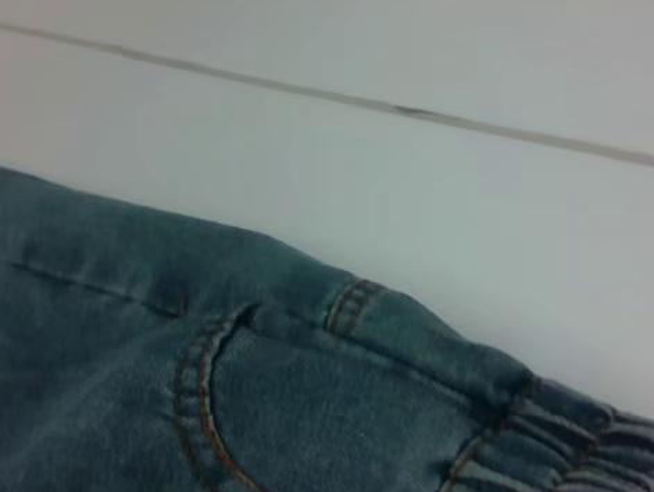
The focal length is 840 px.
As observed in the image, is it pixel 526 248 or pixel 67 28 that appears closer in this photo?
pixel 526 248

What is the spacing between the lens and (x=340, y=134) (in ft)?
1.10

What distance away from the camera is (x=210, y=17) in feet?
1.30

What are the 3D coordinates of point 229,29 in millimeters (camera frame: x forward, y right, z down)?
(387, -45, -99)

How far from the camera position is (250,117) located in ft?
1.15

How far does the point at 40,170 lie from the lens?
349 millimetres

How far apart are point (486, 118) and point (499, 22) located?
0.186ft

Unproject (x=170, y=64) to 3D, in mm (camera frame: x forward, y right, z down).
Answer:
(380, -71, -82)

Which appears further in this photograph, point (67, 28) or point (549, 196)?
point (67, 28)

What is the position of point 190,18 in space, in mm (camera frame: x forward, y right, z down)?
(396, -64, -106)

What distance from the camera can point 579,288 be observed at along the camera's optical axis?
10.97 inches

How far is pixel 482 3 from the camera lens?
37.2cm

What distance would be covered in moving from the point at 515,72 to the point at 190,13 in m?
0.16

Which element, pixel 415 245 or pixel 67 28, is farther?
pixel 67 28

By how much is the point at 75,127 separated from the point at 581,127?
20.8 cm

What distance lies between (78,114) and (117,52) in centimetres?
4.3

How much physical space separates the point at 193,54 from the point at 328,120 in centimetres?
8.0

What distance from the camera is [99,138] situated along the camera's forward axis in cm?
35.6

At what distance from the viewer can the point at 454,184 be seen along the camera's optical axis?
0.31m

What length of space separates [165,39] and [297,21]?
62 mm

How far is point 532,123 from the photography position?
0.33 meters
